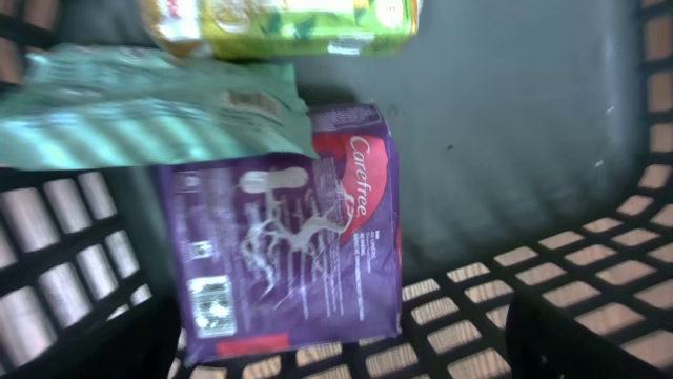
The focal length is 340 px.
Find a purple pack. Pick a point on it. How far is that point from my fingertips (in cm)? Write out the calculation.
Where the fingertips would meet: at (334, 311), depth: about 9.5 cm
Purple pack: at (284, 219), depth: about 16.3 cm
Ahead = object depth - fingertip depth = 16.3 - 9.5 = 6.8 cm
Right of the fingertips: about -2.5 cm
Down from the fingertips: about -2.0 cm
Total distance = sqrt(ahead^2 + right^2 + down^2) = sqrt(6.8^2 + (-2.5)^2 + (-2.0)^2) = 7.5 cm
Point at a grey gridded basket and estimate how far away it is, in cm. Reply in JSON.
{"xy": [522, 95], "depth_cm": 24.0}
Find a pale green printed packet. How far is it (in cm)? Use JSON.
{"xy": [110, 108], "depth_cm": 13.5}
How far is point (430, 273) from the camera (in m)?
0.24
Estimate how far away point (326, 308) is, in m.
0.18
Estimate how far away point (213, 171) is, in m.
0.16
